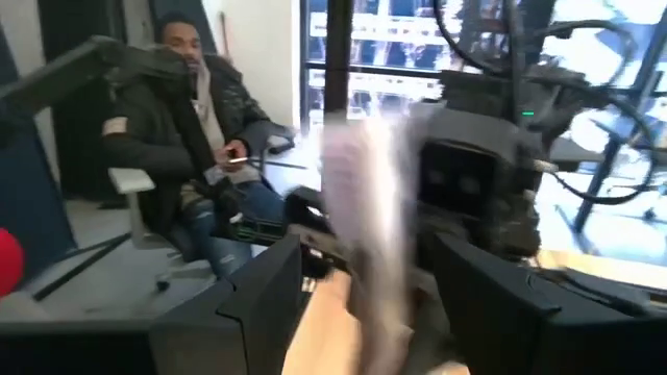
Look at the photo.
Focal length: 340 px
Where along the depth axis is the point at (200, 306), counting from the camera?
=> Around 0.06m.
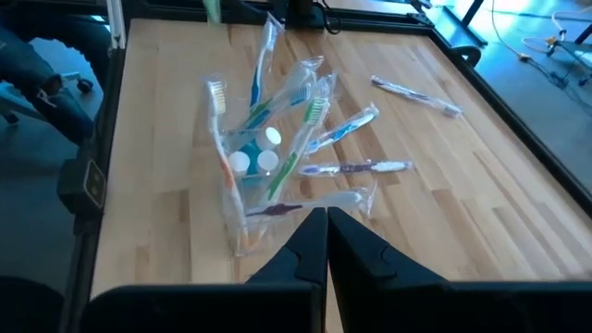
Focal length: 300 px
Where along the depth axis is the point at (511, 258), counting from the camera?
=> Around 0.41m.
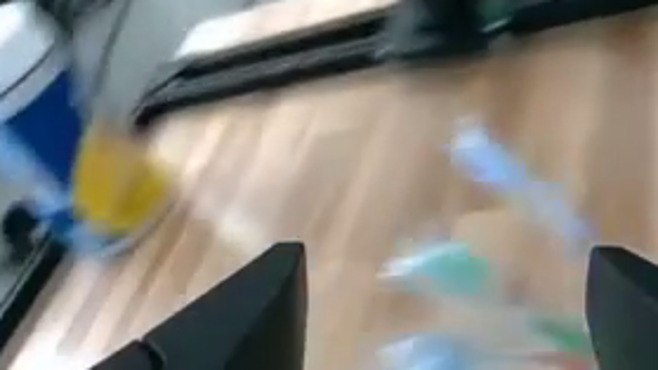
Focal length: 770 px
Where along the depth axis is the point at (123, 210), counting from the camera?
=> Around 0.68m.
